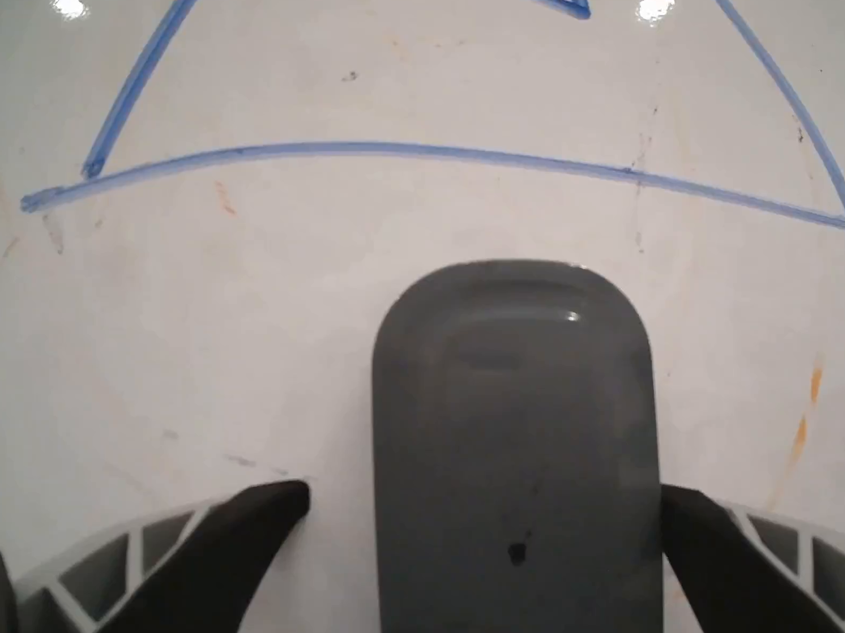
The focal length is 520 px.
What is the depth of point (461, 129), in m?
0.13
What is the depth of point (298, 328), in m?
0.12
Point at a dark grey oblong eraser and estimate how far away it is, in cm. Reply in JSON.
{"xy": [511, 369], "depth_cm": 9.9}
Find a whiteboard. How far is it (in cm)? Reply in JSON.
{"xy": [146, 111], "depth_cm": 11.7}
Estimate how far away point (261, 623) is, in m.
0.11
